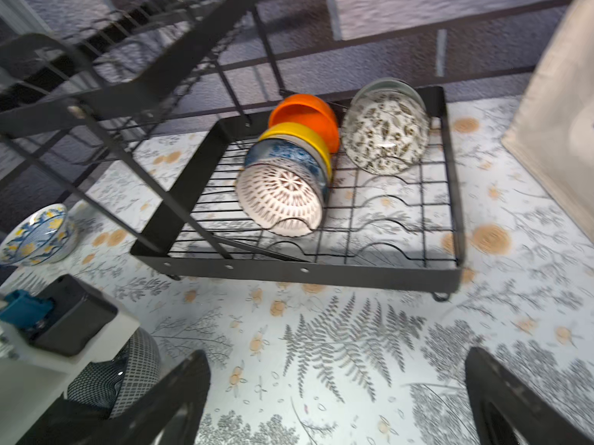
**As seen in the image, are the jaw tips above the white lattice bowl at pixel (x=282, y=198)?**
no

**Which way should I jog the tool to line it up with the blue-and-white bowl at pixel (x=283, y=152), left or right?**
left

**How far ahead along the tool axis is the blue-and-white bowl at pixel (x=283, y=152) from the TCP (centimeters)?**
24 centimeters

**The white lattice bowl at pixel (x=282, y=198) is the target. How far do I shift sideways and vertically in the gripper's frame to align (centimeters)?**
left: 8 centimeters, then down: 6 centimeters

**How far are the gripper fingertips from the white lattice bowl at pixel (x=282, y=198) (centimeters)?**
31 centimeters

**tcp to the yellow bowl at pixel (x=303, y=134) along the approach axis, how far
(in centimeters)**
28 centimeters

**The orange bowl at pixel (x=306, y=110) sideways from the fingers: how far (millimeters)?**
left: 47 millimeters

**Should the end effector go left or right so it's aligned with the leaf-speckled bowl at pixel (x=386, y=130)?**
right

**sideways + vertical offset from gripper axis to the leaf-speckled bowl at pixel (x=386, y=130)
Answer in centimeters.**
right: 7 centimeters, then up: 3 centimeters

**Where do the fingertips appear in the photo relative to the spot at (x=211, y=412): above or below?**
above

